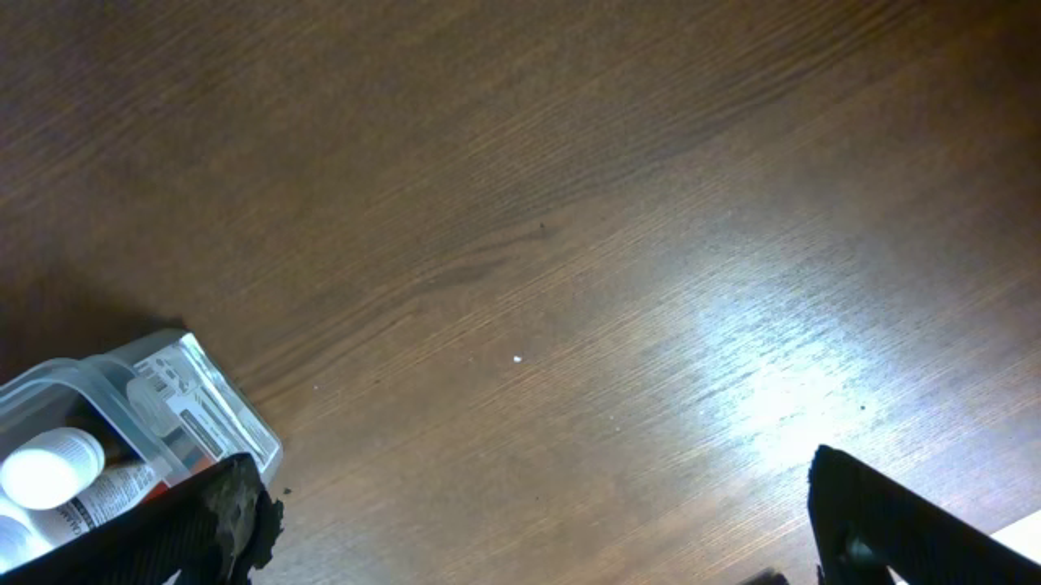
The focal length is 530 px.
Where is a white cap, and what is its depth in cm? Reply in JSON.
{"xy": [56, 463], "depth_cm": 22.1}
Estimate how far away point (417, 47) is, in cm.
29.9
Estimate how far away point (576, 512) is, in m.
0.376
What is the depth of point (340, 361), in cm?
33.9
